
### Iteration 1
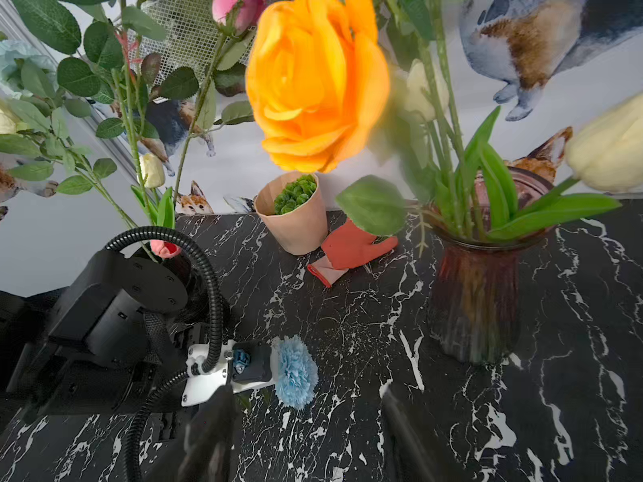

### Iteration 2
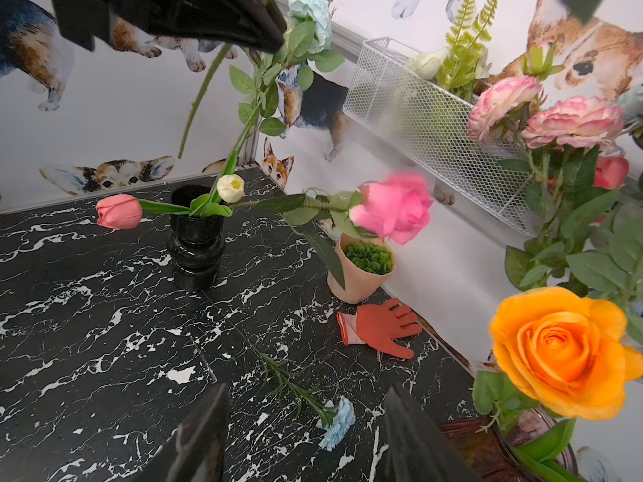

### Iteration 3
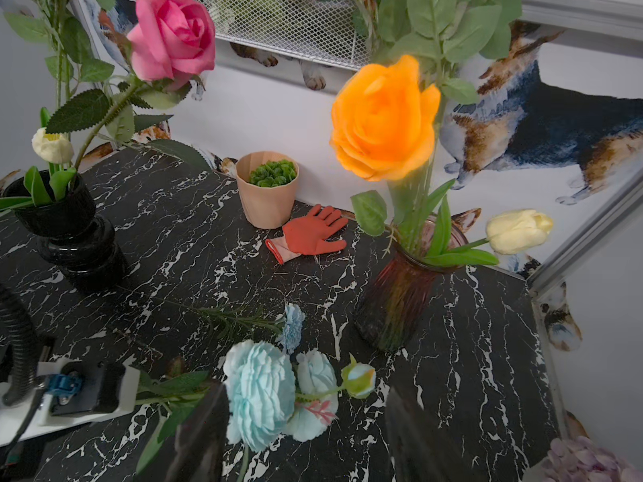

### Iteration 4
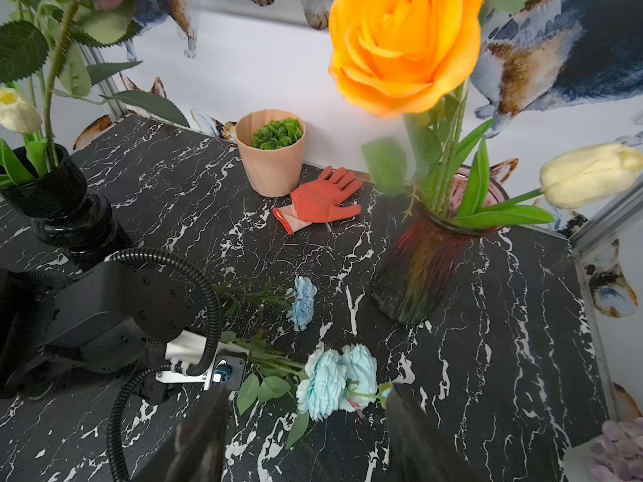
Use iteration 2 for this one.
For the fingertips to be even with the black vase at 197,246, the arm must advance 35.4 cm.
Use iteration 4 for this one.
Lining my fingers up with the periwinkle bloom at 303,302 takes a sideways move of 0.9 cm left.
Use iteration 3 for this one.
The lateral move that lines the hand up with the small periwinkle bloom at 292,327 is 2.7 cm left.
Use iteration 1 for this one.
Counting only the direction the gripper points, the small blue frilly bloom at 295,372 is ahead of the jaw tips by 12.3 cm.
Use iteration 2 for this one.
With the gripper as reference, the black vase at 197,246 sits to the left.
